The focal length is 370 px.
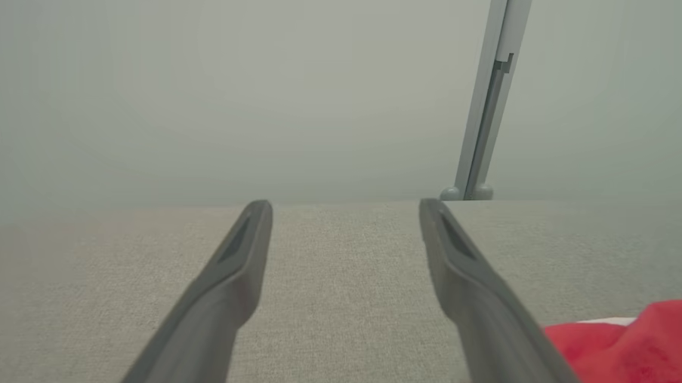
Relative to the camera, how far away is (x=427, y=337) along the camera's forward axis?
0.254 meters

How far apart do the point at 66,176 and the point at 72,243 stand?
40.2cm

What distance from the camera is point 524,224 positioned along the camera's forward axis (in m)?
0.397

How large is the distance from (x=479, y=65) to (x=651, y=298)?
0.486 meters

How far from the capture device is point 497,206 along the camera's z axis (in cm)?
43.7

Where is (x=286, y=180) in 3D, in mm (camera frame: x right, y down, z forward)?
(-104, -22, 724)

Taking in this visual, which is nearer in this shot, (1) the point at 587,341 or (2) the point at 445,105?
(1) the point at 587,341

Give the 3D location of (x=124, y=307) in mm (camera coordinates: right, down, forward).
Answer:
(-161, 86, 278)

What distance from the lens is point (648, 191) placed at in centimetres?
83.4

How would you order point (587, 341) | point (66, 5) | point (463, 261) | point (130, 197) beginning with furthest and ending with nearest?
point (130, 197)
point (66, 5)
point (587, 341)
point (463, 261)

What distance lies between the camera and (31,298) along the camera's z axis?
0.945ft

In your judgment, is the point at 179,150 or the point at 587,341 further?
the point at 179,150

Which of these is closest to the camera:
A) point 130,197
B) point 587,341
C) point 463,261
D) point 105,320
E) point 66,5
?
point 463,261

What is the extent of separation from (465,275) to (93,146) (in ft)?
2.433

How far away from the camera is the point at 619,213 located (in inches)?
16.90

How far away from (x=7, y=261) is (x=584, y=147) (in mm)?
943

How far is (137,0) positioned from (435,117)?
52.9cm

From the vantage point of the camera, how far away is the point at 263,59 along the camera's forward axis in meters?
0.612

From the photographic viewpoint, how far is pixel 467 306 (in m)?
0.074

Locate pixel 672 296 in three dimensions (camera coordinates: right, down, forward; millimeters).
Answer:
(275, 88, 290)

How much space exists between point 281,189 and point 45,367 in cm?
51.8

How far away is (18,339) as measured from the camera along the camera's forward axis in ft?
0.826

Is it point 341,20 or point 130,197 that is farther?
point 130,197
